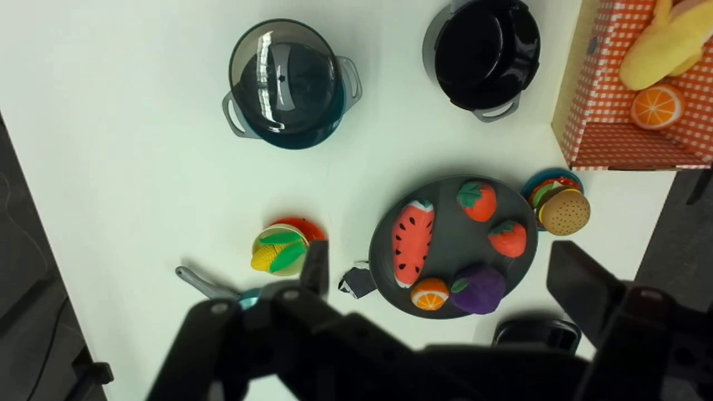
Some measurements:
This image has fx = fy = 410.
Query: If a hook dragged the toy burger horizontally until it lined up with the picture's centre, would it move left or right?
Result: left
Query: Suppose the picture is shown in a mirror. Does the toy burger then appear on the right?
Result: no
